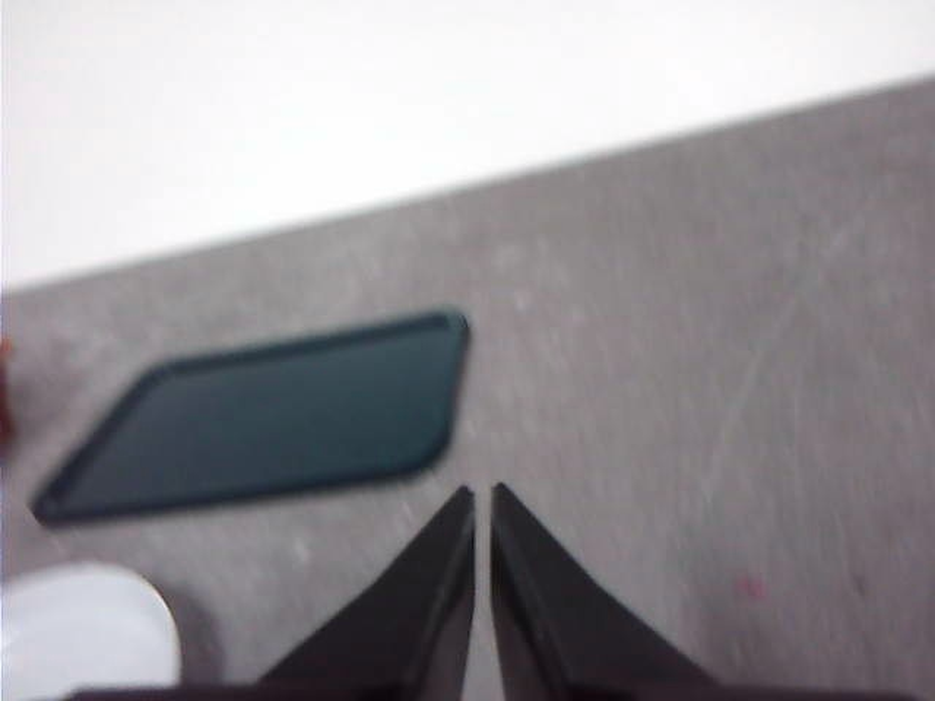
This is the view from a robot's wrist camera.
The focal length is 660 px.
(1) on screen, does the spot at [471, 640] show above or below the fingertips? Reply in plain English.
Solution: The spot at [471, 640] appears below the fingertips in the image.
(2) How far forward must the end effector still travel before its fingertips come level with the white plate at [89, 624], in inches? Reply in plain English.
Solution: Projected onto the approach axis, the distance from the fingertips to the white plate at [89, 624] comes to 5 in.
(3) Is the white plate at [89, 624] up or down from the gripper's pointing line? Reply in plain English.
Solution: In the gripper's own frame, the vertical direction toward the white plate at [89, 624] is down.
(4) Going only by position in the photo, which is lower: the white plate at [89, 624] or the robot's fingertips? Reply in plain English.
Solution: In the photo, the white plate at [89, 624] appears lower than the robot's fingertips.
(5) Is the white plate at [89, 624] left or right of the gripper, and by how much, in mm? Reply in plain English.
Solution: The lateral offset of the white plate at [89, 624] from the gripper fingertips is 184 mm to the left.
